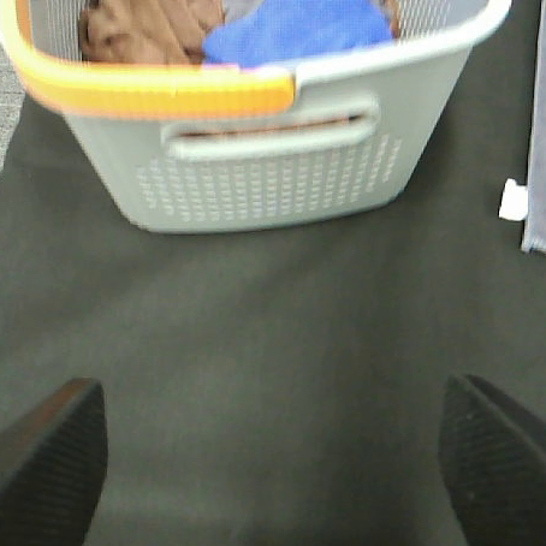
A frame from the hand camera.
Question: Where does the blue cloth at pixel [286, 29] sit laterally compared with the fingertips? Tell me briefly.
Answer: I'd say 1.7 cm right.

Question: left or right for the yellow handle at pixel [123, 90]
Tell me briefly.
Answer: For the yellow handle at pixel [123, 90], it's left.

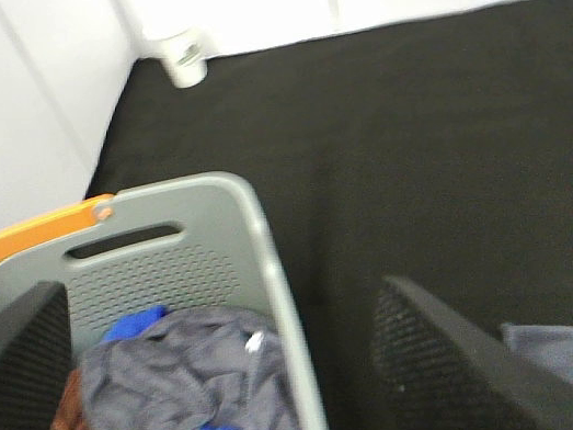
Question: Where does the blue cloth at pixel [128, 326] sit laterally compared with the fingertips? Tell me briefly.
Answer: I'd say 8.6 cm left.

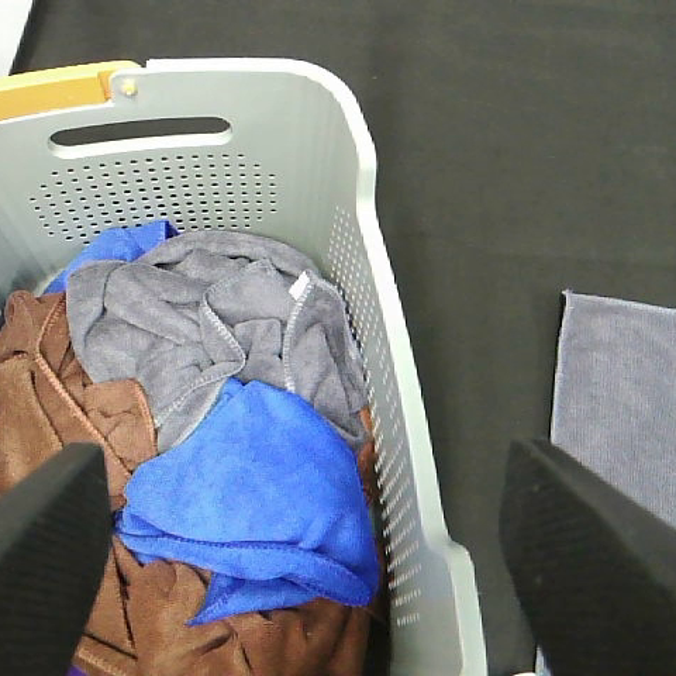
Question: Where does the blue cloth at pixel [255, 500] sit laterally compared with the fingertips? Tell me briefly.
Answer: I'd say 2.6 cm left.

